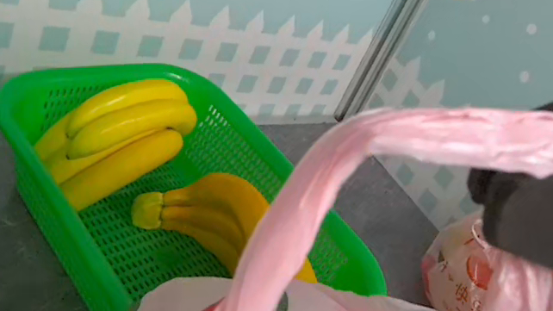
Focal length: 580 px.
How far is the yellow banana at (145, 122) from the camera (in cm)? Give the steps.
True size ≈ 13.5 cm
Endpoints: (69, 139), (194, 112)
Apparent size = √((194 - 69)² + (139 - 112)²) = 128 px
Distance = focal length × true size / apparent size = 580 × 13.5 / 128 = 61.2 cm
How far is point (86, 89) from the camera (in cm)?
61.9
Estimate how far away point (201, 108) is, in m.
0.710
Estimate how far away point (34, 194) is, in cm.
51.3
